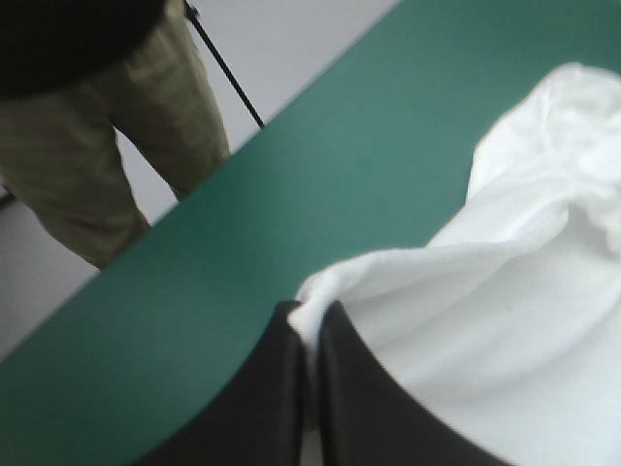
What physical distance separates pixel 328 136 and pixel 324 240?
0.483 ft

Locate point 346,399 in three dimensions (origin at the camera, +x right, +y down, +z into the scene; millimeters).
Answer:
(6, 30, 75)

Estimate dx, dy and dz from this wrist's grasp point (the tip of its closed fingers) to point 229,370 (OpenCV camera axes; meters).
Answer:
(-0.069, 0.111, 0.304)

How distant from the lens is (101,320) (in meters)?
0.48

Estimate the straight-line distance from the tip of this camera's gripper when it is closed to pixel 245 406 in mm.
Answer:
48

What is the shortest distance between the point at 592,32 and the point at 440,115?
231mm

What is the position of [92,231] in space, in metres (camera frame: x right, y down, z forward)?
(-0.357, 0.038, 0.807)

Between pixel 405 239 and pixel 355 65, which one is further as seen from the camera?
pixel 355 65

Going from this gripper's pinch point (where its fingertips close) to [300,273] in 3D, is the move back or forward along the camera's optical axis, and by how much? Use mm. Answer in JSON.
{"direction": "forward", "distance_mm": 348}

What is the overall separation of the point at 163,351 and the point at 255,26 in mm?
1911

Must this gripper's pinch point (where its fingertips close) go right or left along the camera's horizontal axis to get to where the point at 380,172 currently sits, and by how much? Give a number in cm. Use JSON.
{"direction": "right", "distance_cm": 8.0}

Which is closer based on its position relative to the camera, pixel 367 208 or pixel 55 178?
pixel 367 208

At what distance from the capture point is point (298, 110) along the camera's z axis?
2.000ft

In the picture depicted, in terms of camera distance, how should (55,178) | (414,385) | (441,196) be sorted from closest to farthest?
(414,385)
(441,196)
(55,178)

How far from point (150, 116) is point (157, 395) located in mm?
472

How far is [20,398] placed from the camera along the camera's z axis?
0.45 metres

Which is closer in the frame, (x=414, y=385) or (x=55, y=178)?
(x=414, y=385)

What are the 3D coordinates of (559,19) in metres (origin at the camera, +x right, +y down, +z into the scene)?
(0.327, -0.245, 0.628)

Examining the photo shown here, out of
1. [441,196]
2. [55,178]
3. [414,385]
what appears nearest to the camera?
[414,385]

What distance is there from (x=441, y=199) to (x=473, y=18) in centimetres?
31.6

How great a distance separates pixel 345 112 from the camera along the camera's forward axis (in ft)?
1.94

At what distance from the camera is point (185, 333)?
0.45 meters

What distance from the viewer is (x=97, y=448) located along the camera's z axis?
0.41 meters

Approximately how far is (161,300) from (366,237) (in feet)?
0.70

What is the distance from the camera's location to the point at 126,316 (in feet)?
1.56

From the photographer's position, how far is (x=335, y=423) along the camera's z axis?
70mm

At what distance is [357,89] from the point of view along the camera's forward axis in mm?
613
